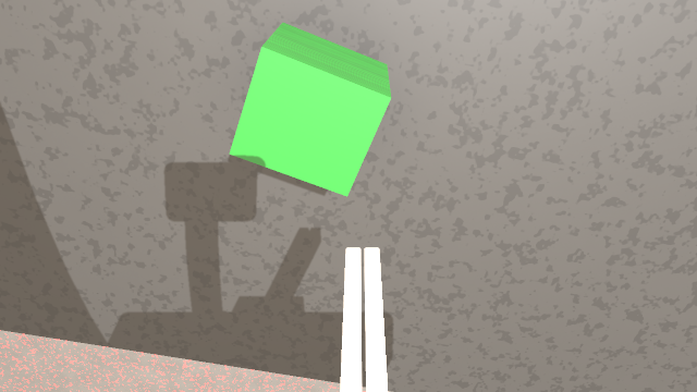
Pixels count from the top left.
To bring the fingertips to the block near column 311, row 109, the gripper must move 2.0 cm left, 3.1 cm up and 5.4 cm forward.
